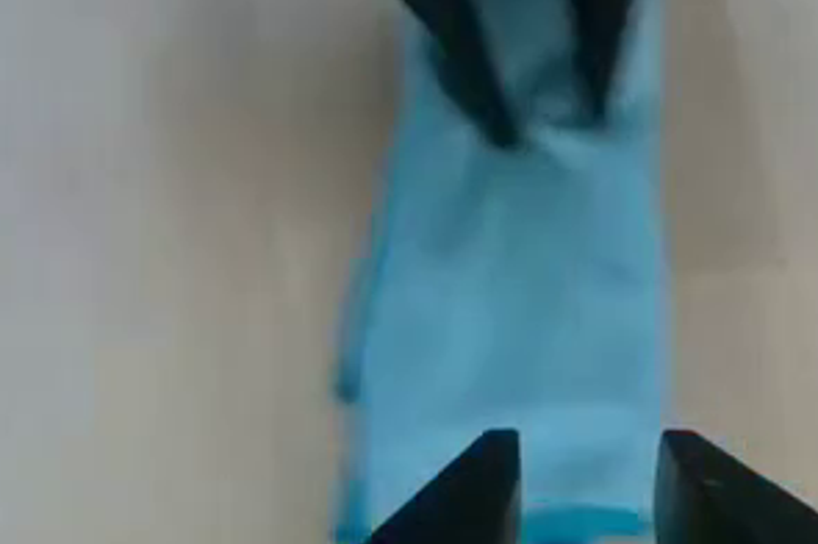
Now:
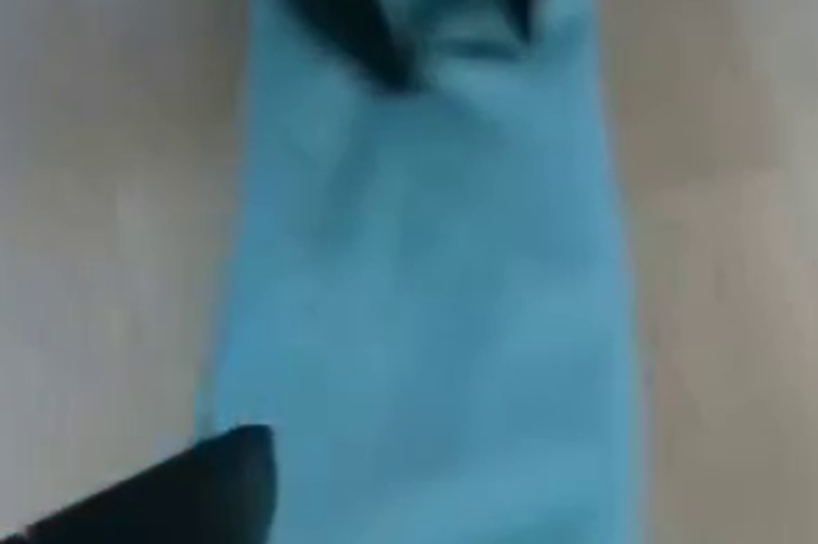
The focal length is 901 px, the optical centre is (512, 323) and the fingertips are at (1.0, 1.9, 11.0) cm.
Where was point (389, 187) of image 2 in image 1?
[494, 212]
